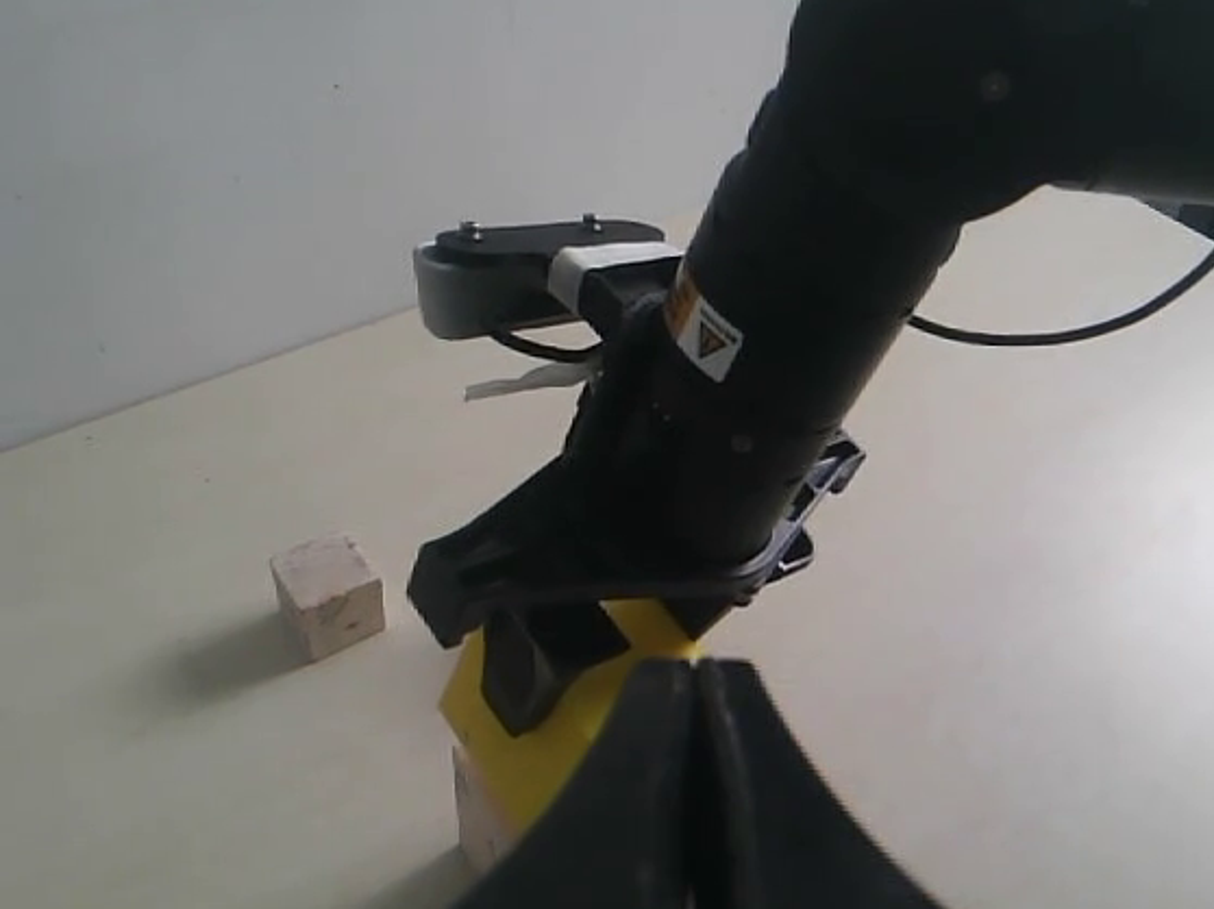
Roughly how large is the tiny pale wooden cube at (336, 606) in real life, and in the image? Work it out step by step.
Physical size ≈ 5.5 cm
Opposite edges: (305, 544), (354, 643)
Size in pixels = √((354 − 305)² + (643 − 544)²) = 110 px
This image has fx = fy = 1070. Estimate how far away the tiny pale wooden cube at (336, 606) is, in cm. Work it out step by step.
Distance from the camera = focal length × physical size / size in pixels = 1070 × 5.5 / 110 = 53.5 cm
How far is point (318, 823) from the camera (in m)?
0.468
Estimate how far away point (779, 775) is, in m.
0.090
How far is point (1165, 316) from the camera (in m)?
0.832
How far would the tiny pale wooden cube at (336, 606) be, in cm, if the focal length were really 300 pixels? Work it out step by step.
Distance from the camera = focal length × physical size / size in pixels = 300 × 5.5 / 110 = 15.0 cm
